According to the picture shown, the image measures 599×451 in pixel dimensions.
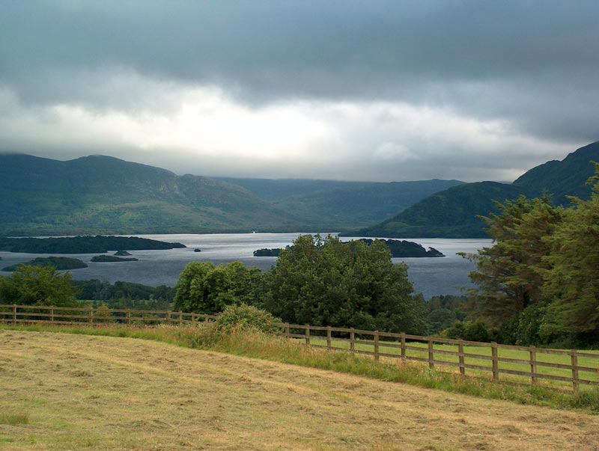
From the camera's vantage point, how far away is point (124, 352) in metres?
22.5

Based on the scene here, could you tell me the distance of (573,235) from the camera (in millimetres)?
40031

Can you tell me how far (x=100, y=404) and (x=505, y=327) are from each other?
47.6 metres

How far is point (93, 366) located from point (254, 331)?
7.31m

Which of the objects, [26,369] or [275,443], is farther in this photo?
[26,369]

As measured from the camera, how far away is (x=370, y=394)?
51.9 ft

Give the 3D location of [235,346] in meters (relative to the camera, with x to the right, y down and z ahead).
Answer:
(-2.55, 4.83, 23.27)

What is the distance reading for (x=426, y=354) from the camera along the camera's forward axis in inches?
1118

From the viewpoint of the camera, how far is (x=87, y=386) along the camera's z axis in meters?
15.4

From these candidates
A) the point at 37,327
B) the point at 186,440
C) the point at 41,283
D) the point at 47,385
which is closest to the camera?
the point at 186,440

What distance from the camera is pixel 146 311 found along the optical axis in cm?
3350

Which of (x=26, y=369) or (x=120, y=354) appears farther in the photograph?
(x=120, y=354)

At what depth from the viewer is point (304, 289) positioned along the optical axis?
49.9 meters

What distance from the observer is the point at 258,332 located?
24.0 meters

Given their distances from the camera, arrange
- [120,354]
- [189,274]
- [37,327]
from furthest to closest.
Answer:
[189,274]
[37,327]
[120,354]

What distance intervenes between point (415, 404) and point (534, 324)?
35.8 meters

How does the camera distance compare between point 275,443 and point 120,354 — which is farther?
point 120,354

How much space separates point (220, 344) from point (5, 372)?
8.80 m

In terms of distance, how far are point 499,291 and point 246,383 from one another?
50.9 metres

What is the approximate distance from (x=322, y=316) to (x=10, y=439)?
126 ft

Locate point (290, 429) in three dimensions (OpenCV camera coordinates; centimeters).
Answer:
(-19, 410, 1173)

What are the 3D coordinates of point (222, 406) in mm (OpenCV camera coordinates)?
(-1775, 4191, 13508)

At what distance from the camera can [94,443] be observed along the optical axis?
9922mm
